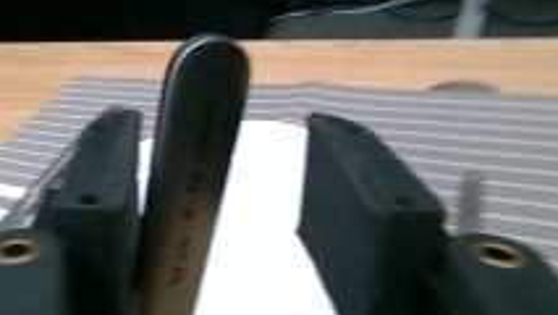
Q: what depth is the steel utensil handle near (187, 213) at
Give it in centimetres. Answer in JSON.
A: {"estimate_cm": 7.6}
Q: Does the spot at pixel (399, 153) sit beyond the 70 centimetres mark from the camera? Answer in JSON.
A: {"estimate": false}
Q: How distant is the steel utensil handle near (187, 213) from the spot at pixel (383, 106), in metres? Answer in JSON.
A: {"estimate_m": 0.337}
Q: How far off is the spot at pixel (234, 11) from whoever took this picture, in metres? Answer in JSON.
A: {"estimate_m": 1.689}
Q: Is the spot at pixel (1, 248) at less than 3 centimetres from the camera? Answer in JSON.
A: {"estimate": false}
